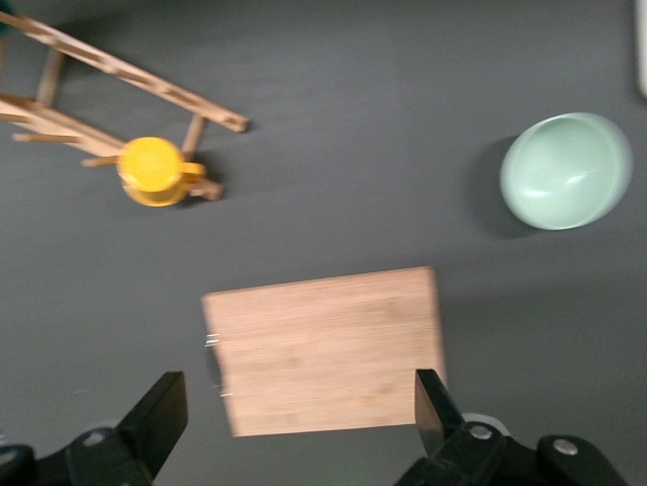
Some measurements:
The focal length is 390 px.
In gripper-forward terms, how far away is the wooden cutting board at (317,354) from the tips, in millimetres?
410 mm

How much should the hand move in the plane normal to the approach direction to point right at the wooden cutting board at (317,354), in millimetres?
3 mm left, 135 mm down

